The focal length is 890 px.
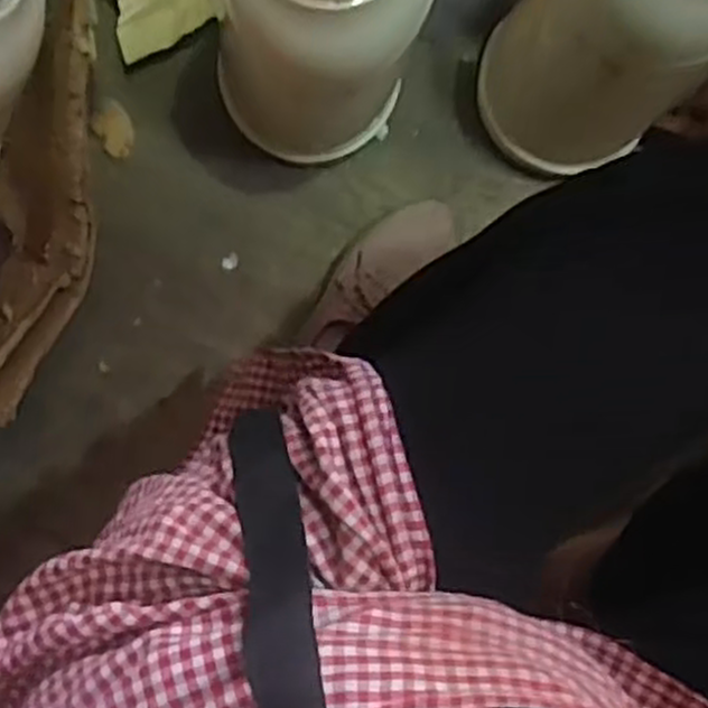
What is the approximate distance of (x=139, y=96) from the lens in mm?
829

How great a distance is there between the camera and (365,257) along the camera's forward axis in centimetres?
81.0

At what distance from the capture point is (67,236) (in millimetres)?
731

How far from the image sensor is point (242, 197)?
0.84 meters

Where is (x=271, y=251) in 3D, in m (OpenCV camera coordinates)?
(-0.079, -0.092, 0.843)

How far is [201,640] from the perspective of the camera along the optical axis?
0.37m

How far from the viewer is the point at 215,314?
84.1 centimetres

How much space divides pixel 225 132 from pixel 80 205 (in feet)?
0.59

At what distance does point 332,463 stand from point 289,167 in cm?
48.1

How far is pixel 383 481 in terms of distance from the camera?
16.28 inches

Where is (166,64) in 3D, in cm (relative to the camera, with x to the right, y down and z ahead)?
(-17.2, -25.8, 83.0)

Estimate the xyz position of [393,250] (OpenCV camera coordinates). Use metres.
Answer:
(0.033, -0.089, 0.812)

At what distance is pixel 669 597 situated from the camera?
0.72 meters

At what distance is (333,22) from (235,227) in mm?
297

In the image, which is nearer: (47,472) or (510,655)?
(510,655)

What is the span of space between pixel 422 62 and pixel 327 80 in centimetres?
26.5

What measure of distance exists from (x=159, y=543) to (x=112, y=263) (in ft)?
1.58

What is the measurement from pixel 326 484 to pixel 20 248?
0.50 metres

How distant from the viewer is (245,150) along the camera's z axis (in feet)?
2.77

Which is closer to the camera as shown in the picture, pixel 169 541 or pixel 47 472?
pixel 169 541
